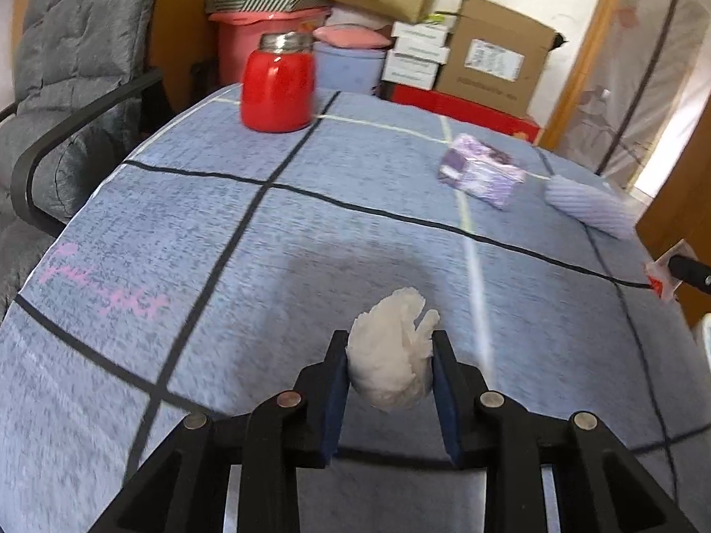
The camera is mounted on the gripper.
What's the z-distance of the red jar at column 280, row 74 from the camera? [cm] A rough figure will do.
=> 26
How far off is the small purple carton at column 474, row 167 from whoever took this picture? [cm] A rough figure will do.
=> 26
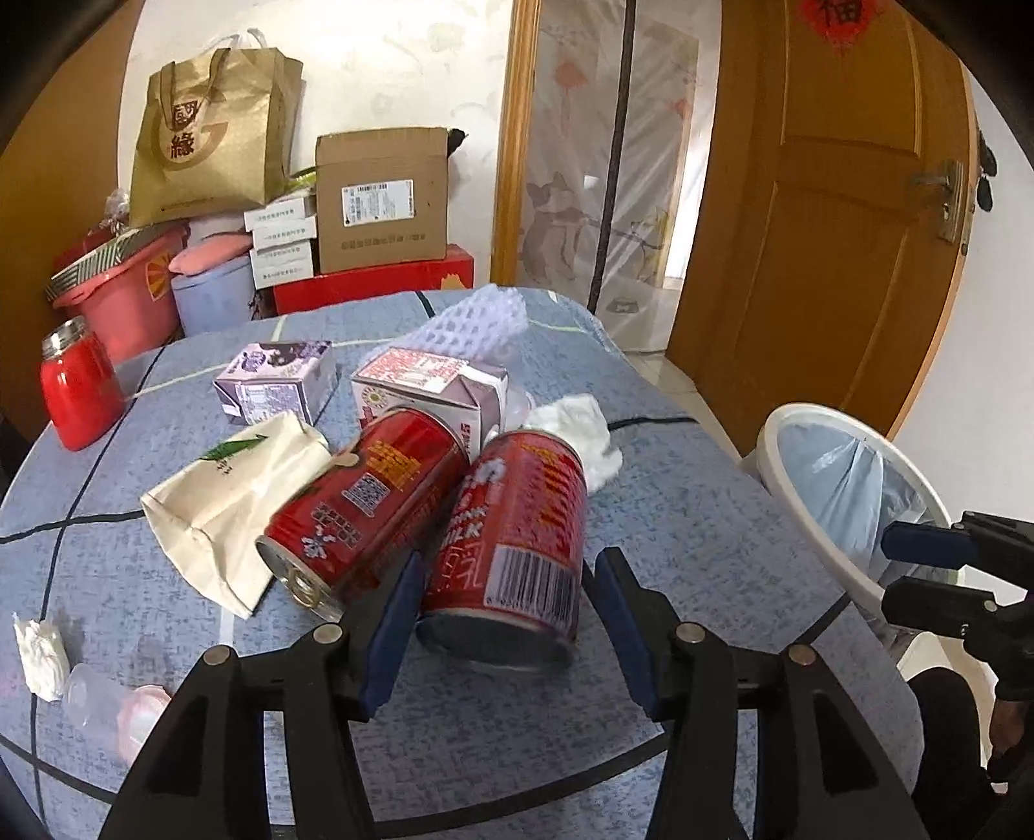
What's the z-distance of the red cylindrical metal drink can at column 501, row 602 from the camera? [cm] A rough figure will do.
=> 10
